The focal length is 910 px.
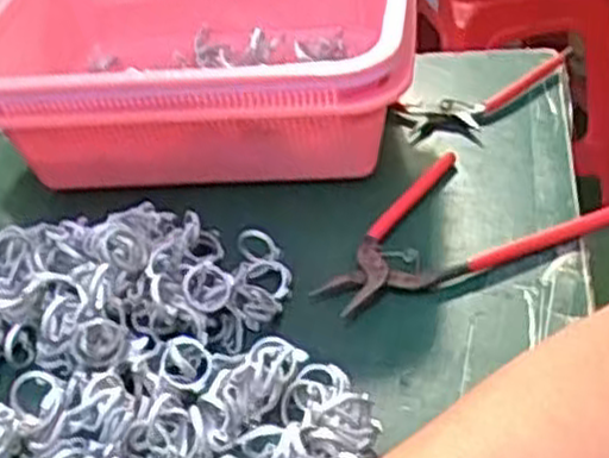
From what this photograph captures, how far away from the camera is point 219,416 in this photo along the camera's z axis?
1.287ft

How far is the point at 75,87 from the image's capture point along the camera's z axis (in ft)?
1.608

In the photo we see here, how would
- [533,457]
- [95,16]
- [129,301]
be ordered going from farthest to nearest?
[95,16] → [129,301] → [533,457]

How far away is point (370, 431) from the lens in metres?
0.368

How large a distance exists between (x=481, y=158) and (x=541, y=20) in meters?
1.023

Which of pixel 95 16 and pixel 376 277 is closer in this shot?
pixel 376 277

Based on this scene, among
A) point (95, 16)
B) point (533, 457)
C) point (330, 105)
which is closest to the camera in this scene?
point (533, 457)

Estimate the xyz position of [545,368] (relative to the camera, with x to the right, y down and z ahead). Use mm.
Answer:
(80, 46, 300)

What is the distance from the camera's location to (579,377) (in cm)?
29.4

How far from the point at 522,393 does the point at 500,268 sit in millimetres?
174

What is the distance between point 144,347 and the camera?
425 mm

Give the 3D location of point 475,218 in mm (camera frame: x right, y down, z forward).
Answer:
(95, -6, 500)

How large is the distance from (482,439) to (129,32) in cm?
44.9

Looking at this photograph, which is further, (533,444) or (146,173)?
(146,173)

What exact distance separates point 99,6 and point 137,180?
14.6cm

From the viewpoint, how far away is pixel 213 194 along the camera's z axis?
557mm

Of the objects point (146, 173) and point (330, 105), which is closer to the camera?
point (330, 105)

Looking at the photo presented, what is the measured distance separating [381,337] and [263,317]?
0.193 feet

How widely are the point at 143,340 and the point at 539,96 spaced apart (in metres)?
0.319

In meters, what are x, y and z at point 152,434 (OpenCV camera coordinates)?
(-0.063, 0.085, 0.382)

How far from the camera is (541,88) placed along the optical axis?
607 mm

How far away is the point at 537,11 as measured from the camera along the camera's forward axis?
1460mm

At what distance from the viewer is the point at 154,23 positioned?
0.637m
